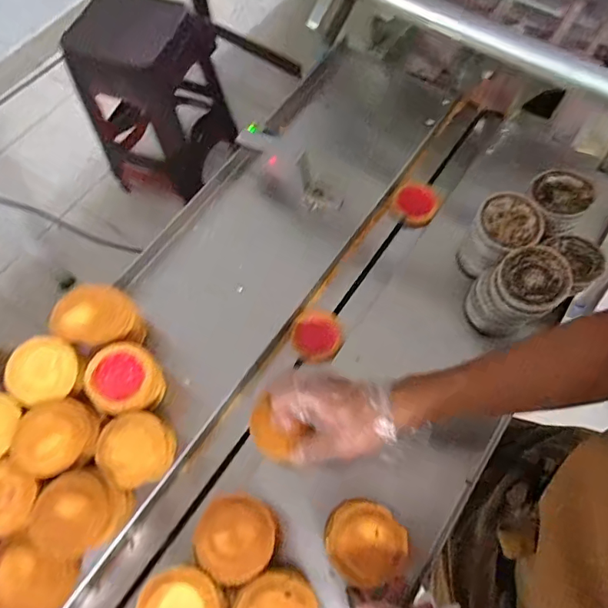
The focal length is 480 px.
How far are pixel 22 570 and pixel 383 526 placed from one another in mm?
336

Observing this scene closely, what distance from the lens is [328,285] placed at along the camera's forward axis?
657 mm

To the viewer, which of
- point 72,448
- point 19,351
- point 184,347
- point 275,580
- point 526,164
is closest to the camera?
point 275,580

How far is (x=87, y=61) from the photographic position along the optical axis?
1343 millimetres

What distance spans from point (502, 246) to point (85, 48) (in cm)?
125.9

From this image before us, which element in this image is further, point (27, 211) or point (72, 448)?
point (27, 211)

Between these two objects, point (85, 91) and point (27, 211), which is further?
point (27, 211)

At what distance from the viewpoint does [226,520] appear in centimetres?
43.1

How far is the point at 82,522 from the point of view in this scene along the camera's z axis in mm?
450

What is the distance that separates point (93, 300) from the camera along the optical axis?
1.786ft

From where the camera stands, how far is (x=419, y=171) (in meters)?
0.861

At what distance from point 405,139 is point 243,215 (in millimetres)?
399

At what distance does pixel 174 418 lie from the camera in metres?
0.639

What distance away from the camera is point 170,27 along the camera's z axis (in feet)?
4.583

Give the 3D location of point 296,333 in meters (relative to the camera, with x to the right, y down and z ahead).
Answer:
(-0.009, 0.039, 0.620)

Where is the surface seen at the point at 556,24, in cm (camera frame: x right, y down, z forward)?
(38.0, -41.8, 71.4)

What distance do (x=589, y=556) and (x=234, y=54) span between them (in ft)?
6.251

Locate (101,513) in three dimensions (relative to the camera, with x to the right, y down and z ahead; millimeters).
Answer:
(-193, 200, 457)

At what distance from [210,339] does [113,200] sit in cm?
116.1

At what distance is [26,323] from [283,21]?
135.4cm

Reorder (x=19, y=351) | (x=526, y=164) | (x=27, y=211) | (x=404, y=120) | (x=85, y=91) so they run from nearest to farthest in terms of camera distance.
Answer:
(x=19, y=351) → (x=526, y=164) → (x=404, y=120) → (x=85, y=91) → (x=27, y=211)

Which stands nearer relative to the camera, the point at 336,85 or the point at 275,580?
the point at 275,580

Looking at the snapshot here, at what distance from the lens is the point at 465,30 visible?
563mm
